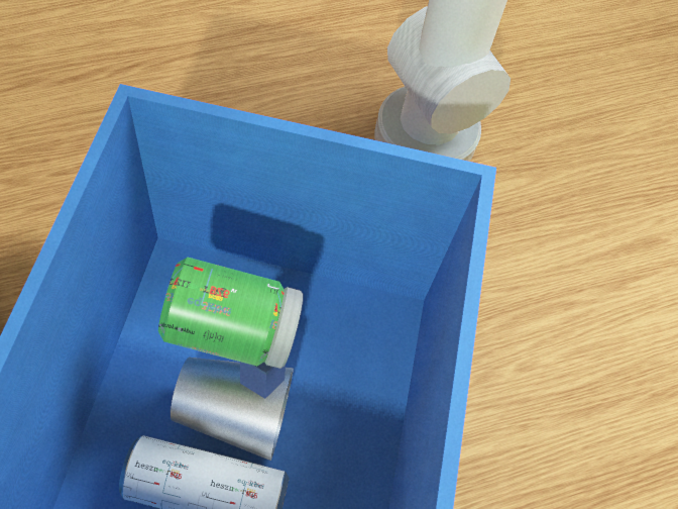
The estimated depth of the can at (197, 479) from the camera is 596 millimetres.
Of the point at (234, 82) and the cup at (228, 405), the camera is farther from the point at (234, 82).
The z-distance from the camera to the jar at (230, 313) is 543 millimetres.
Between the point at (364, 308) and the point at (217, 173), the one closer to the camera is the point at (217, 173).
